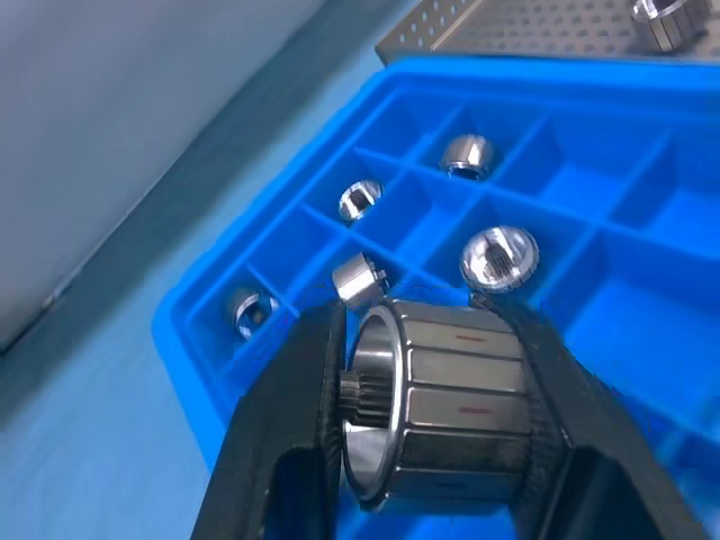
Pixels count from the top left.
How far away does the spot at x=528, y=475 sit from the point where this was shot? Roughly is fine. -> Approximately 7 cm
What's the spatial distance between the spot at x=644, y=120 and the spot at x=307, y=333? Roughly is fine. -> Approximately 17 cm
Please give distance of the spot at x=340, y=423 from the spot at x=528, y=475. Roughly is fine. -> Approximately 3 cm
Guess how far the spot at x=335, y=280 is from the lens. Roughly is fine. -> Approximately 23 cm
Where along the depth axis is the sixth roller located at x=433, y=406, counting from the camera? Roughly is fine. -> Approximately 7 cm
